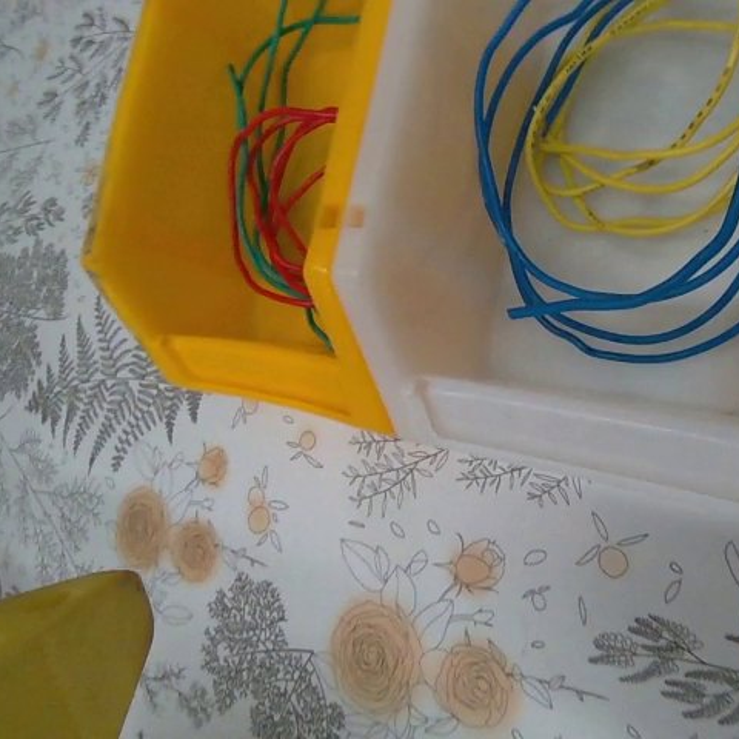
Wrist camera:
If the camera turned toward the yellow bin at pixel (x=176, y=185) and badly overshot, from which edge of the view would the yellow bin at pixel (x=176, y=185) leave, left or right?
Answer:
Right
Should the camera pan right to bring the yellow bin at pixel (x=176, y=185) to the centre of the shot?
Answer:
No
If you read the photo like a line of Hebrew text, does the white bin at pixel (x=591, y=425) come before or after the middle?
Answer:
Before
